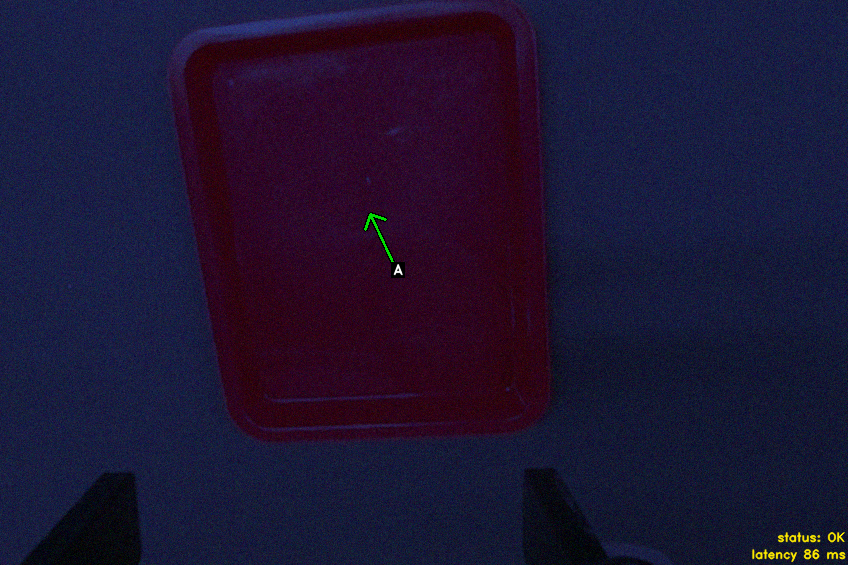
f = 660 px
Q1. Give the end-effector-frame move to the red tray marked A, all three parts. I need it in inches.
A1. right: 0.2, up: 2.7, forward: 14.3

